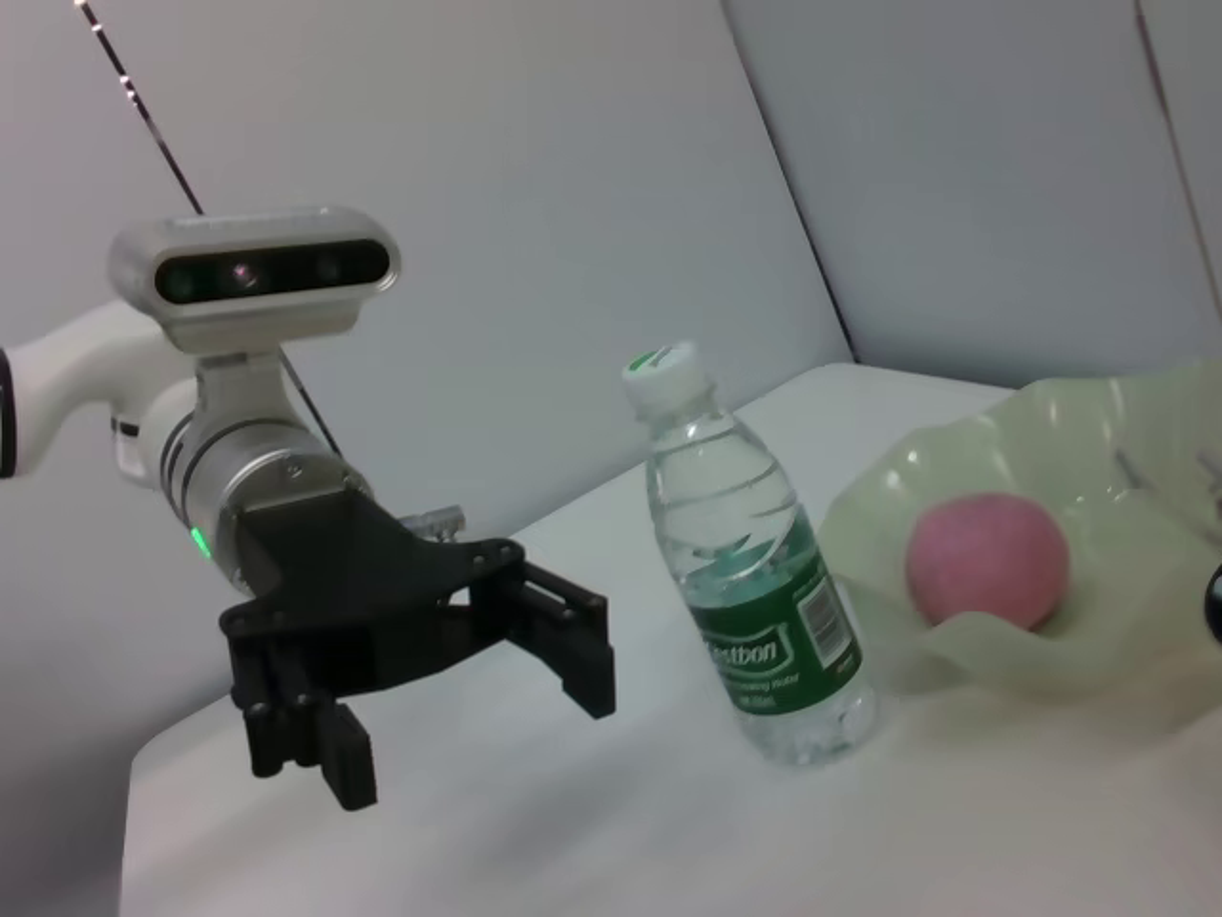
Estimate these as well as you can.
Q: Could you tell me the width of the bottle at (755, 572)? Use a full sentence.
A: The width across the bottle at (755, 572) works out to 2.3in.
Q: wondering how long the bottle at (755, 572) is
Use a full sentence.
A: Measured along its longest side, the bottle at (755, 572) is about 7.2in.
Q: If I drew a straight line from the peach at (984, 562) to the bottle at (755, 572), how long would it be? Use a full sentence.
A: The peach at (984, 562) and the bottle at (755, 572) sit about 3.9in from each other.
